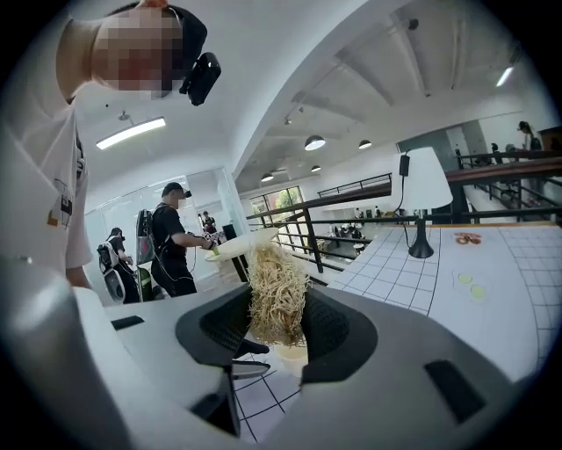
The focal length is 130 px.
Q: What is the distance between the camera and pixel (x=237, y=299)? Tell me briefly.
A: Depth: 0.07 metres.
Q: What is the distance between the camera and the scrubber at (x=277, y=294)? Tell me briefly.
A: Depth: 0.08 metres.
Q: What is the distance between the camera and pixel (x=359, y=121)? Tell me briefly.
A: Depth: 3.96 metres.
